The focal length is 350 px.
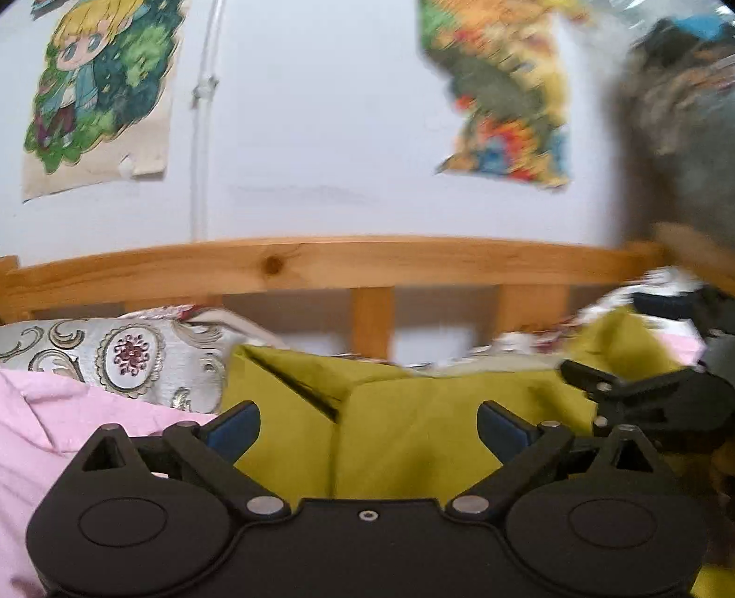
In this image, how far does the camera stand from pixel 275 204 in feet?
1.411

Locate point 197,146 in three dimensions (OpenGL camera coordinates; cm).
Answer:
(-21.5, 19.8, -38.9)

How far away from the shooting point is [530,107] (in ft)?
1.510

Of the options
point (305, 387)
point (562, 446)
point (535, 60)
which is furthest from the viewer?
point (535, 60)

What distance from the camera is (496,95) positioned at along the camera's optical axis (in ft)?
1.464

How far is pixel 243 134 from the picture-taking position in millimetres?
399

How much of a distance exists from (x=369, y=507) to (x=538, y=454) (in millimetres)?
46

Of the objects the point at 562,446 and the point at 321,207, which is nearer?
the point at 562,446

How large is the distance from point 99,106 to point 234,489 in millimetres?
538

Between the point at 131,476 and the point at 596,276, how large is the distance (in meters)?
0.579

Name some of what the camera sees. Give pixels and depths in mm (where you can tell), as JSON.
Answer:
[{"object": "olive-yellow garment", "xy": [411, 418]}, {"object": "grey fuzzy mass", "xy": [684, 138]}, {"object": "wooden bed rail", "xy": [318, 264], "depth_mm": 390}, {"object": "patterned pillow", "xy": [126, 357], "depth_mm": 272}, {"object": "pink garment", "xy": [47, 427]}]

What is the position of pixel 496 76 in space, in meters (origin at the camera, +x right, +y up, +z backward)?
(0.194, 0.341, -0.437)

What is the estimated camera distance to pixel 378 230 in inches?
18.27

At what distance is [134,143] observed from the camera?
36.4cm

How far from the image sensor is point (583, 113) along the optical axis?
47.7 centimetres

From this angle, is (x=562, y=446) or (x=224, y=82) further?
(x=224, y=82)

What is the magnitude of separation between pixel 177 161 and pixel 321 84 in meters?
0.210

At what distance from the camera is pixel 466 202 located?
479 millimetres
